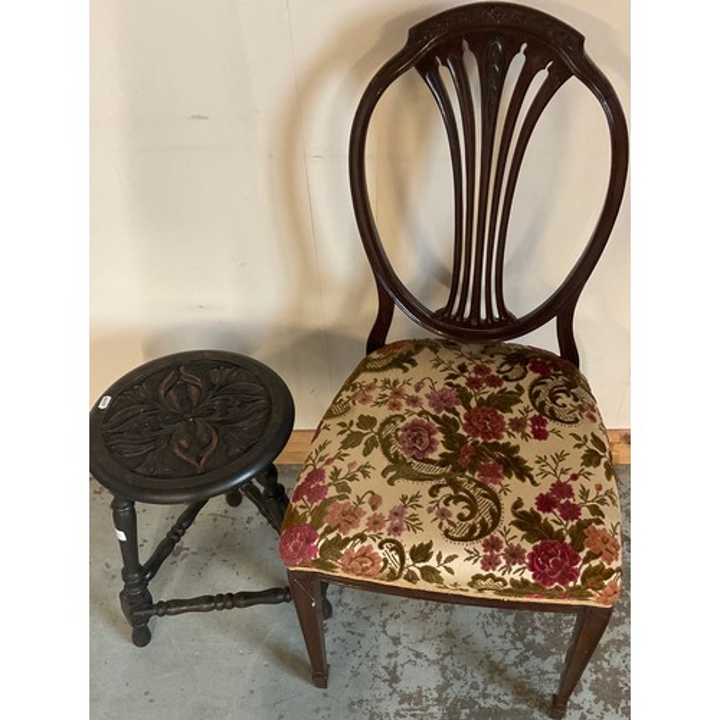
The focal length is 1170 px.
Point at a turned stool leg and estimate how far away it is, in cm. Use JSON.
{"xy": [131, 570], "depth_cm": 201.4}
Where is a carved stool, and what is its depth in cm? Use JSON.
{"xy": [187, 460], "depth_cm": 185.2}
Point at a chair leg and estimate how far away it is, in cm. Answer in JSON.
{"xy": [311, 621], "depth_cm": 189.0}
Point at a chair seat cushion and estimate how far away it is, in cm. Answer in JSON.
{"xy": [461, 478], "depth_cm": 176.0}
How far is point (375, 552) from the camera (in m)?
1.723
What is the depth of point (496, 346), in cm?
196.7
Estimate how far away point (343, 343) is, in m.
2.214
